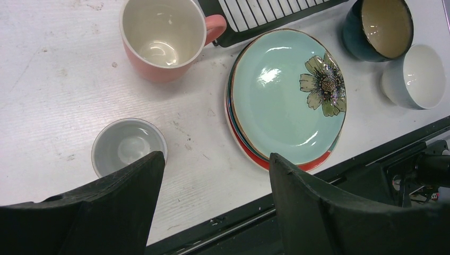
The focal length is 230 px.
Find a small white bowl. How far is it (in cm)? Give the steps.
Position in the image: (413, 79)
Edge pixels: (382, 77), (445, 77)
Size in pixels = 445 - 382 = 63 px
True size ≈ 12.1 cm
Distance = focal length · true size / size in pixels = 230 · 12.1 / 63 = 44.2 cm
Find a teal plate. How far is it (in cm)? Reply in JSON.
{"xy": [288, 99], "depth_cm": 35.5}
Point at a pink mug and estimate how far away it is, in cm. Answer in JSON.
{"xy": [167, 32], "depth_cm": 28.8}
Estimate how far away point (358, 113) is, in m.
0.434
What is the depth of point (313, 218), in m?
0.074
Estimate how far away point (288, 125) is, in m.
0.356
